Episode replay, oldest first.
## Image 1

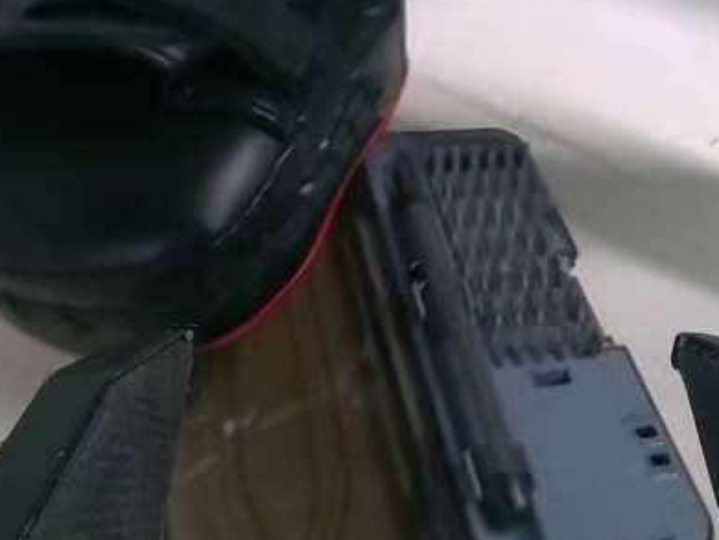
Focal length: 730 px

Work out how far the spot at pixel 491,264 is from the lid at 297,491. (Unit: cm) 11.3 centimeters
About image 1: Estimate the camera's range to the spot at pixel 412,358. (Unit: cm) 24.7 centimeters
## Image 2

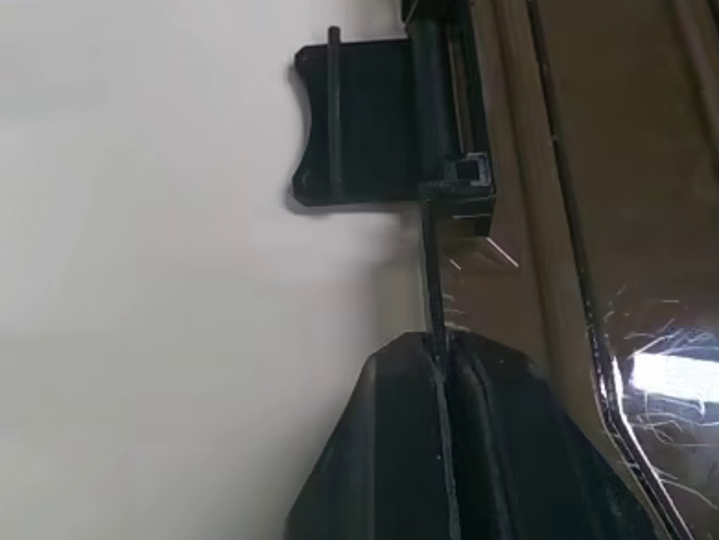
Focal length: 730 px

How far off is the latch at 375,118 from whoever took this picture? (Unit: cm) 12.1 centimeters
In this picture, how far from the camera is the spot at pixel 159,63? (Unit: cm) 13.2 centimeters
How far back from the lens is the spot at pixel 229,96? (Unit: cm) 12.8 centimeters
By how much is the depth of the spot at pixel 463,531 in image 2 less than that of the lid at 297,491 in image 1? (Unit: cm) 15.2 centimeters
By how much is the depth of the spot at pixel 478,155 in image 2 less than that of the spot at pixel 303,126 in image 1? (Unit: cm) 10.2 centimeters
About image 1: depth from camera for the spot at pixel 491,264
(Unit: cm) 27.4 centimeters
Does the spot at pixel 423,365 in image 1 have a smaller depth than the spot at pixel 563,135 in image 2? nope
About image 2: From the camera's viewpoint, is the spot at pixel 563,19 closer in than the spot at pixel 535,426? nope
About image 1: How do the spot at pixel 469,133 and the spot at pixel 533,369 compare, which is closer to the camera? the spot at pixel 533,369
